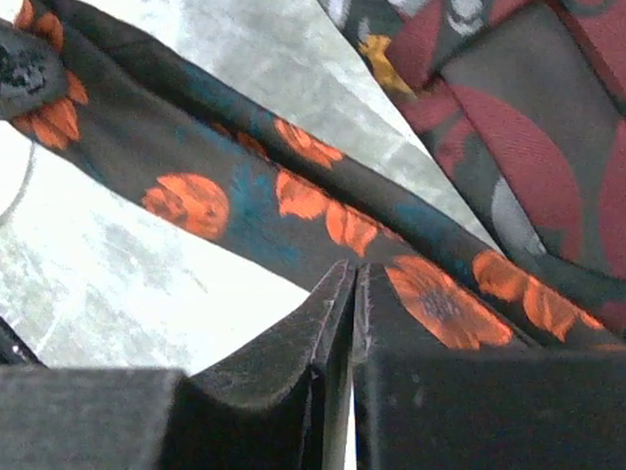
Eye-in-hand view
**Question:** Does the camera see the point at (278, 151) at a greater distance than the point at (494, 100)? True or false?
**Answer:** true

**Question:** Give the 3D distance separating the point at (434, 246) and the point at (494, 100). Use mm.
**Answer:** 42 mm

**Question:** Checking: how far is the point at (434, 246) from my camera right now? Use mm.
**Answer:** 156 mm

